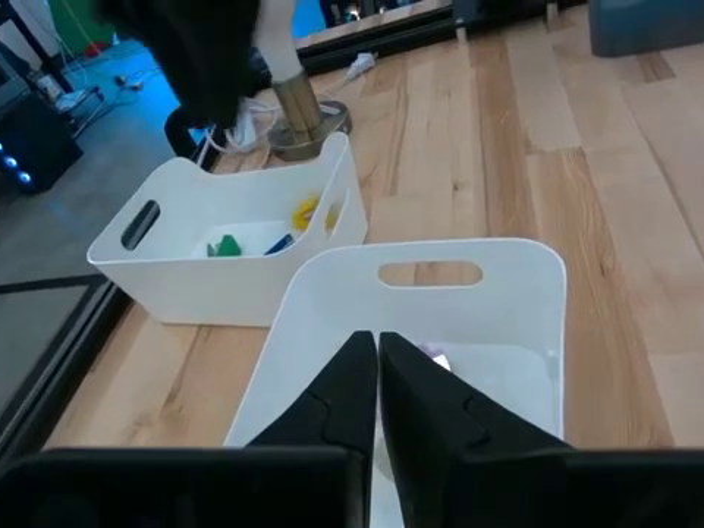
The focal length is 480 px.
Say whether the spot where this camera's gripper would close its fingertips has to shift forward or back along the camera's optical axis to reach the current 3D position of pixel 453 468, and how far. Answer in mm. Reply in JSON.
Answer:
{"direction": "back", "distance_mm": 50}

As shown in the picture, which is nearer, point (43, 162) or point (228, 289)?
point (228, 289)

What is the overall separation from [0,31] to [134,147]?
141.7 centimetres

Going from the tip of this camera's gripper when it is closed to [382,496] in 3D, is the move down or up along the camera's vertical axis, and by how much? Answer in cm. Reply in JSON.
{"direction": "down", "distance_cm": 9.8}

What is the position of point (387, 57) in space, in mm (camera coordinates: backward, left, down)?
(-652, -49, -281)

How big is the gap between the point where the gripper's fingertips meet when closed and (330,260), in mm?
166

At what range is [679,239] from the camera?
30.2 cm

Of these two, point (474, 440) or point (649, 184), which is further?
point (649, 184)

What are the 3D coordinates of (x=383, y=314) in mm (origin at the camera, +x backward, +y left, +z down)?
(-302, -20, 32)

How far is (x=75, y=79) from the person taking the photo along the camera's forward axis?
399.9cm

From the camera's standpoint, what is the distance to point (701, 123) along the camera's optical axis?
0.372m

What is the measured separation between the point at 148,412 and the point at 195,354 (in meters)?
0.053

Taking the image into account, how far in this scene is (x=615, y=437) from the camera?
0.232 meters

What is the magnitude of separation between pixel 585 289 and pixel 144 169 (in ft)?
9.477

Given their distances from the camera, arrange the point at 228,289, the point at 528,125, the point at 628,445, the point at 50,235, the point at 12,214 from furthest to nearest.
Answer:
the point at 12,214, the point at 50,235, the point at 528,125, the point at 228,289, the point at 628,445

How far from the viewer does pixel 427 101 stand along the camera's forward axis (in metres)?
0.532

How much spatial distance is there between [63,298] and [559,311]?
2.279m

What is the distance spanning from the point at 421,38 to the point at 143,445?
1.909 feet

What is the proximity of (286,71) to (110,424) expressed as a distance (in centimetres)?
37.1

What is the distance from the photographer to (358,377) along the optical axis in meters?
0.080

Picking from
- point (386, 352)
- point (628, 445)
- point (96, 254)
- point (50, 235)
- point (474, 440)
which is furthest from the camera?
point (50, 235)

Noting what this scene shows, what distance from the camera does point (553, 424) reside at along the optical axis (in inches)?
9.55

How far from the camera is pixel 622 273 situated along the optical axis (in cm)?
29.7

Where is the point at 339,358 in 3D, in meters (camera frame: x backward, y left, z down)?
(-0.089, 0.002, 0.018)

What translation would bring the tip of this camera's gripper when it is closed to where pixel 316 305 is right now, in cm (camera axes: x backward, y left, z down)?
(-17.4, 2.8, 0.5)

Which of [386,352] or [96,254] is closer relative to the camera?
[386,352]

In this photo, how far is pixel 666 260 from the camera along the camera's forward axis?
295mm
